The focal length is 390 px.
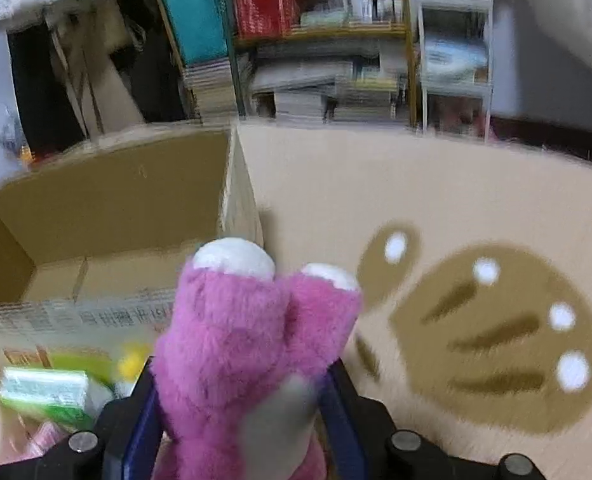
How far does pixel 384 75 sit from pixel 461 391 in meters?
0.994

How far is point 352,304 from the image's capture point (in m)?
0.114

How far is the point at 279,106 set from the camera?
1118mm

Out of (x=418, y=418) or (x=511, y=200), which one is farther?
(x=511, y=200)

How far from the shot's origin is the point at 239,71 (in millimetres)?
996

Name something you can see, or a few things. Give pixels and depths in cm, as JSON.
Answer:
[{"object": "pink plush bear", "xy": [246, 385], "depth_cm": 9.0}, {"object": "open cardboard box", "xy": [94, 240], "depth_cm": 31.6}]

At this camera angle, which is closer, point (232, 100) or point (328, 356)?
point (328, 356)

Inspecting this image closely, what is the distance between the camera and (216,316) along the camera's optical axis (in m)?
0.086

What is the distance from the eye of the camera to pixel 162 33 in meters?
1.096

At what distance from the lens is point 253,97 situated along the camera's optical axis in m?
1.097

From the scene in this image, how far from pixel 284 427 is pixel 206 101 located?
3.743ft

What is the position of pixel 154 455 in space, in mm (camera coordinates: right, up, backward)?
(-33, -51, -78)

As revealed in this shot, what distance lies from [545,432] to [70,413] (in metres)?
0.281

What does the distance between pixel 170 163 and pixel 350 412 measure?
23.4cm

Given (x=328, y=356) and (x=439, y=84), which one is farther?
(x=439, y=84)

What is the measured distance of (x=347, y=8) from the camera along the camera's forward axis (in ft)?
3.076

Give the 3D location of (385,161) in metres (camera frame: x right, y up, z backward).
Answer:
(0.096, 0.084, -0.405)

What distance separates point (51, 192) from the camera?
0.904 feet
